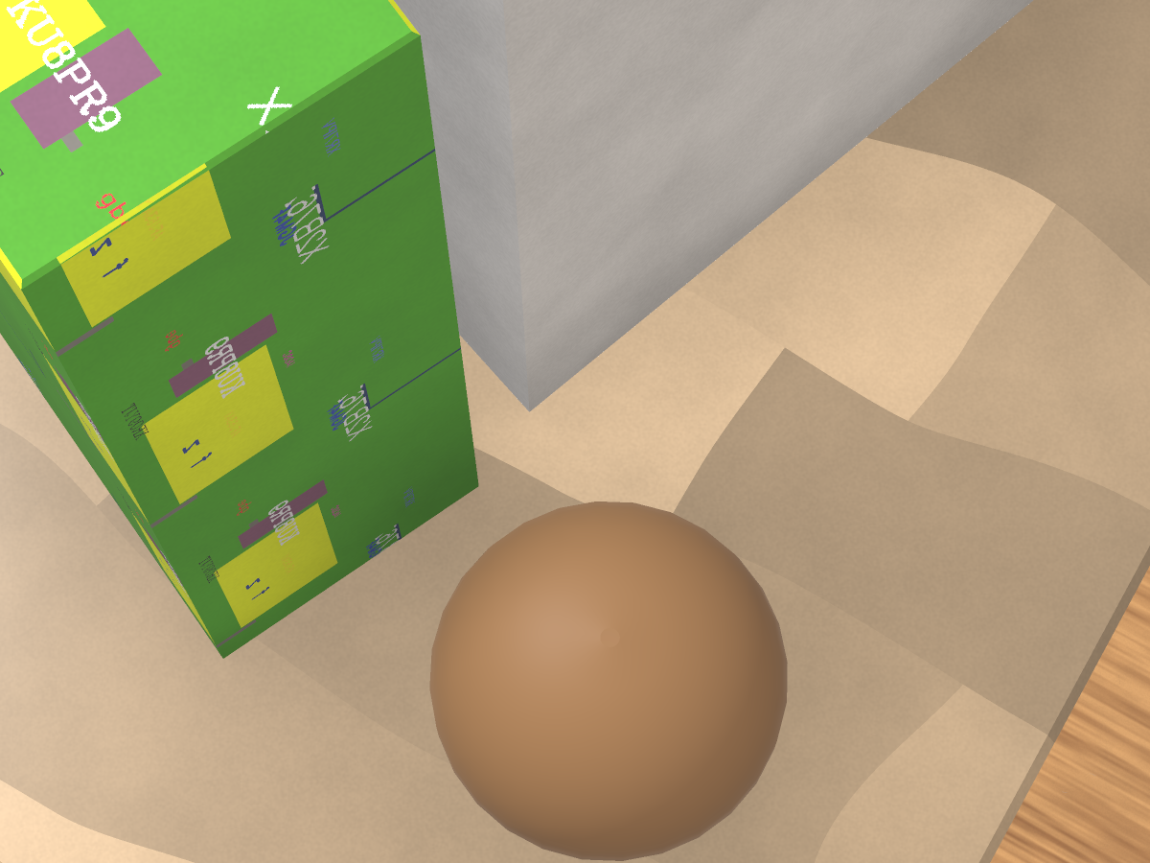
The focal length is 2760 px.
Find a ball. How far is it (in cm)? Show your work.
Location: (609, 681)
Endpoints: (473, 565), (743, 797)
Size in pixels = sqrt((743 - 473)**2 + (797 - 565)**2) = 356 px
True size ~ 6.5 cm
Depth = focal length * true size / size in pixels = 2760 * 6.5 / 356 = 50.4 cm
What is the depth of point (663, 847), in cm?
50.2
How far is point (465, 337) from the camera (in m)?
0.569
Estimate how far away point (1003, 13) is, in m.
0.586
